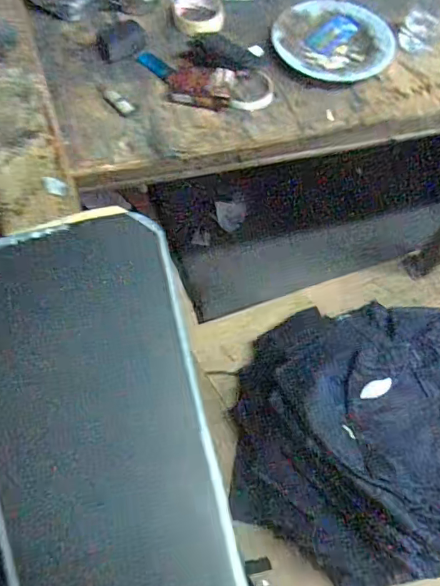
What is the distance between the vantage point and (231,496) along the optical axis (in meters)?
1.260

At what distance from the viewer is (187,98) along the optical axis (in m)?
0.712

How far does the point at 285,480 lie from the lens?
126.6 centimetres

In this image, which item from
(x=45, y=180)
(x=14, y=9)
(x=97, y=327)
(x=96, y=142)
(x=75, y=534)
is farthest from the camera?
(x=14, y=9)

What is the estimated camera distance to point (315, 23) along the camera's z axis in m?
0.785

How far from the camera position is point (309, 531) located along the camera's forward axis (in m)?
1.225

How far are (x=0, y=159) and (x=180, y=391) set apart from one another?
378mm

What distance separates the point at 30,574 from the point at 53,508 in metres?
0.056

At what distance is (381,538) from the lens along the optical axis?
1186mm

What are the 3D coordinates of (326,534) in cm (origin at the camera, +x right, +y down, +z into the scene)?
(27.7, 62.8, 121.9)

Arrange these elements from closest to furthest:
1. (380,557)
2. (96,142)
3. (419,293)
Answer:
(96,142), (380,557), (419,293)

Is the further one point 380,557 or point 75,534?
point 380,557

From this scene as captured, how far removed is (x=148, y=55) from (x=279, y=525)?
1.140 m

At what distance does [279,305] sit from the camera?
4.882 feet

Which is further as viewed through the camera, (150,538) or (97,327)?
(97,327)

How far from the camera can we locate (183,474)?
0.490 meters

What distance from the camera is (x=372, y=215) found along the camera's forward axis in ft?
4.082

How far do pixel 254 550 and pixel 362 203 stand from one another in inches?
37.25

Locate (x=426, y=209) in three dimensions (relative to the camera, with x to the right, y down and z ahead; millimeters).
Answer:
(528, -213, 1189)

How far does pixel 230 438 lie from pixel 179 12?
103.4 centimetres

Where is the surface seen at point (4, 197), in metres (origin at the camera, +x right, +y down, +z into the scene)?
(-0.275, -0.122, 0.598)

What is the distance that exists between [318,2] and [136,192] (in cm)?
47.0

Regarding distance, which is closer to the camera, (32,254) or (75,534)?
(75,534)
